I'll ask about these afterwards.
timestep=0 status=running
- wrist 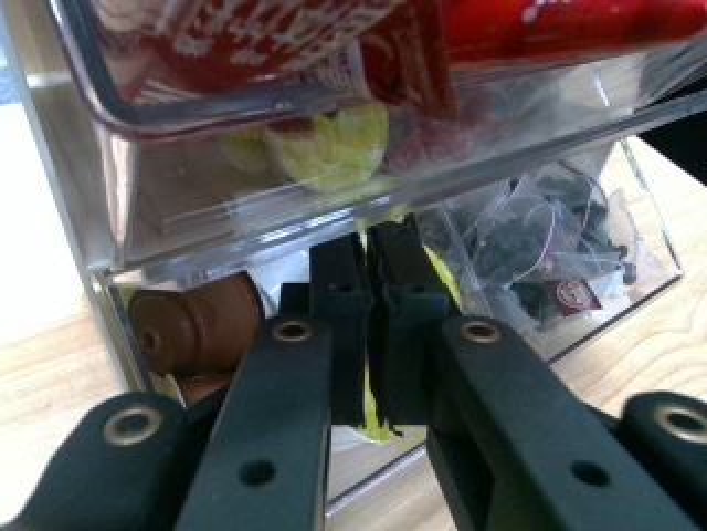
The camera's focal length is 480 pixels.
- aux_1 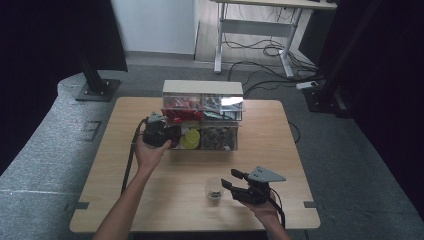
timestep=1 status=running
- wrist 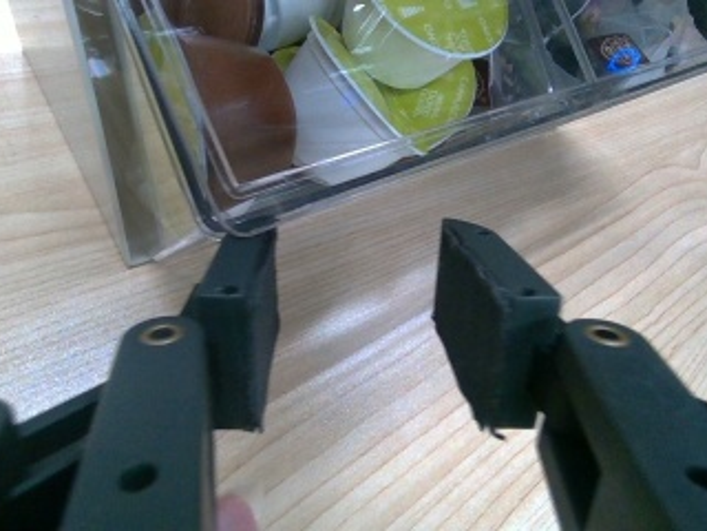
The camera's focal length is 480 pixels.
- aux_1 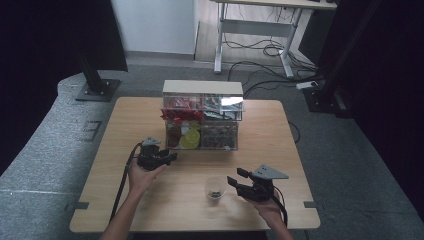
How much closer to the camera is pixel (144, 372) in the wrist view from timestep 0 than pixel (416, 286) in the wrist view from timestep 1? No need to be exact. 81 millimeters
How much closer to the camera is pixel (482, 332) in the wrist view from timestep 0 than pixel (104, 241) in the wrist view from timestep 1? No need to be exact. 88 millimeters
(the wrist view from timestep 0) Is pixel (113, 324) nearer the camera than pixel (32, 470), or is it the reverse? pixel (113, 324)
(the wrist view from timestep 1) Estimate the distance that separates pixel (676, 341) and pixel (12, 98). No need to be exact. 315 millimeters
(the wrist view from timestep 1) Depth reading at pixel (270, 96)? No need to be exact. 118 millimeters
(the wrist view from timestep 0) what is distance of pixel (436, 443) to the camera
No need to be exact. 77 millimeters
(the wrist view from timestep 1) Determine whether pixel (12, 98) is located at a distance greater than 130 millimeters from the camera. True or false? true
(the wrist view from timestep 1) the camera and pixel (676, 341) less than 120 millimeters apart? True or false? false
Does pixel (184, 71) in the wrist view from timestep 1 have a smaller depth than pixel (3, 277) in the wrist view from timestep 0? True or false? true
